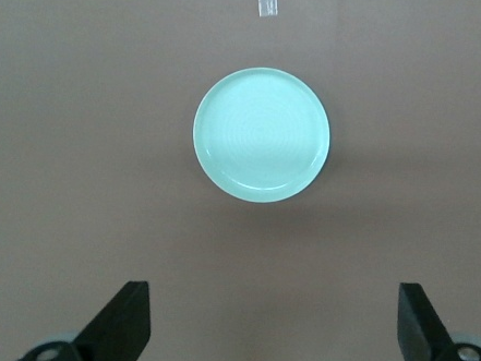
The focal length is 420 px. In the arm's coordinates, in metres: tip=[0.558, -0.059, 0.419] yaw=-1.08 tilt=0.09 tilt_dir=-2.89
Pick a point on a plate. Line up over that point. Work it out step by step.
Plate: pixel (261, 132)
Where the gripper would land: (301, 122)
Offset right in the picture ≈ -0.057 m
Offset up in the picture ≈ -0.014 m
Picture right, in the arm's axes = (cos(yaw), sin(yaw)) = (cos(-1.08), sin(-1.08)) = (0.471, -0.882)
Picture up, in the arm's axes = (-sin(yaw), cos(yaw)) = (0.882, 0.471)
Move = offset right × picture right + offset up × picture up = -0.057 × (0.471, -0.882) + (-0.014) × (0.882, 0.471) = (-0.039, 0.044) m
Target = tip + move = (0.558, -0.059) + (-0.039, 0.044) = (0.519, -0.015) m
Distance to move = √((-0.039)² + 0.044²) = 0.059 m
Lined up before the move (within 0.02 m)? 0.059 ≥ 0.02, so no
